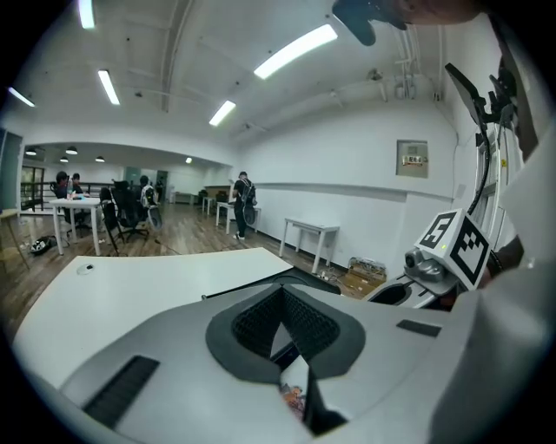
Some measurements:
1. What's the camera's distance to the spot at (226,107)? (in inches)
Approx. 82.0 inches.
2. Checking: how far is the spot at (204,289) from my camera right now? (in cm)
Approx. 29.2 centimetres.
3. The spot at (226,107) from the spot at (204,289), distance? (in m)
Approx. 3.205 metres.
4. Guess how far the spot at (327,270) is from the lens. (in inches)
Approx. 82.3 inches.
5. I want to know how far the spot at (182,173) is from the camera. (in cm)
Approx. 438.6 centimetres.
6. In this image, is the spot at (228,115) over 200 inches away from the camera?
No.
